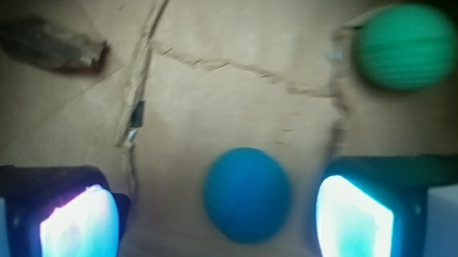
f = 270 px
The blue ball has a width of 39 mm.
